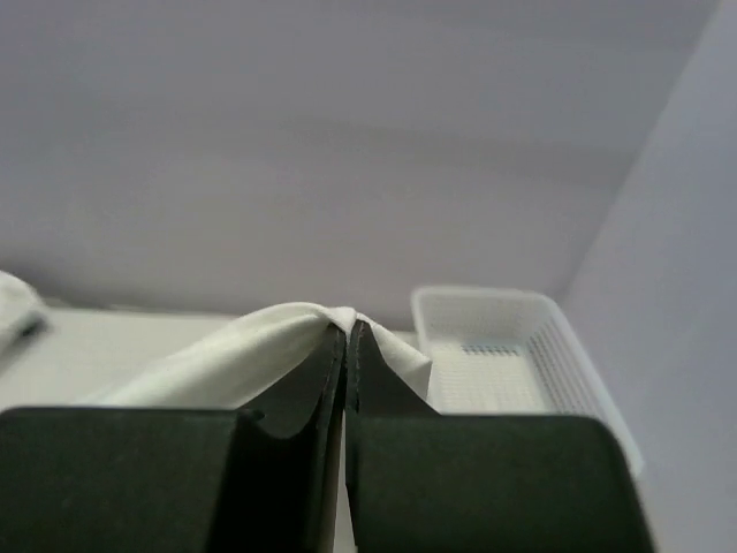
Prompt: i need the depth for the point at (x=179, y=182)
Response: 26.2 inches

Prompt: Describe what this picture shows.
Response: A dark two-fingered gripper pinches a piece of white cloth above a pale surface, with a white plastic basket to the right and plain walls behind.

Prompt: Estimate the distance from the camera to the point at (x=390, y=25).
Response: 21.0 inches

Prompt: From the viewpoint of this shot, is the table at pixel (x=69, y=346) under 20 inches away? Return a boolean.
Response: false

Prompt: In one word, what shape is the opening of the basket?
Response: Rectangular

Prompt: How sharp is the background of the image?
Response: Blurry and soft

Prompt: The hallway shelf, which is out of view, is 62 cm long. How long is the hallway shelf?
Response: The hallway shelf is 62 cm long.

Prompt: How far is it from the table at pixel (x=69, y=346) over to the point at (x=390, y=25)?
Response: 26.8 inches

